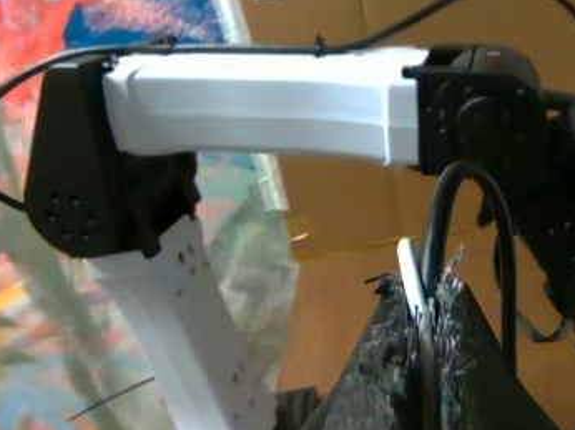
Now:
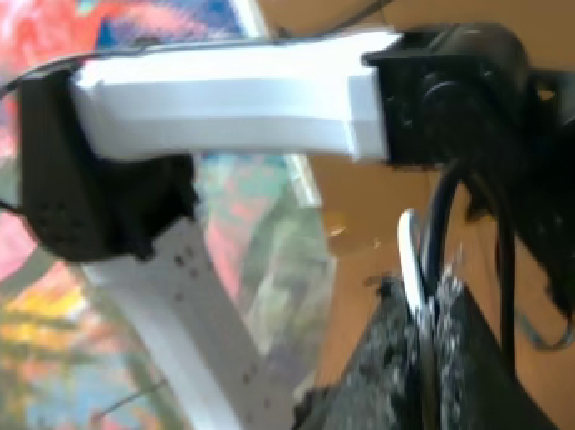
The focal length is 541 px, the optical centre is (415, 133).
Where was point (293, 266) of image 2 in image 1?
[253, 269]
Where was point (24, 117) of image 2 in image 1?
[43, 105]
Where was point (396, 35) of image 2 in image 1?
[424, 52]
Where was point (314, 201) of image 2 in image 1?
[281, 205]
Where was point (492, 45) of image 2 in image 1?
[518, 67]
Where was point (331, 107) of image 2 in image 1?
[369, 113]
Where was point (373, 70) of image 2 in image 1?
[413, 82]
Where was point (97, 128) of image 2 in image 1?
[125, 122]
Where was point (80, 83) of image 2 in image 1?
[112, 76]
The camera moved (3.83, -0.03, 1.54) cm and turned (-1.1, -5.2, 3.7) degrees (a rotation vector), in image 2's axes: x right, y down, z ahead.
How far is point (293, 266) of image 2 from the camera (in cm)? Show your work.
In image 1: (253, 269)
Lens distortion: small
With the camera's turn undone = (253, 269) rotated by (1.1, 5.2, -3.7) degrees = (314, 264)
Shift in x = 314 - 293 = 21 px
Pixels from centre = 314 - 415 = -101 px
Depth = (focal length * move right - pixels from centre * move ahead) / shift = (541 * 3.83 - (-101) * 1.54) / 21 = (2072.03 - (-155.54)) / 21 = 2227.57 / 21 = 106.1 cm
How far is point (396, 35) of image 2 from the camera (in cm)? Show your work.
In image 1: (424, 52)
Lens distortion: small
With the camera's turn undone = (424, 52) rotated by (1.1, 5.2, -3.7) degrees = (468, 39)
Shift in x = 468 - 396 = 72 px
Pixels from centre = 468 - 415 = 53 px
Depth = (focal length * move right - pixels from centre * move ahead) / shift = (541 * 3.83 - 53 * 1.54) / 72 = (2072.03 - 81.62) / 72 = 1990.41 / 72 = 27.6 cm
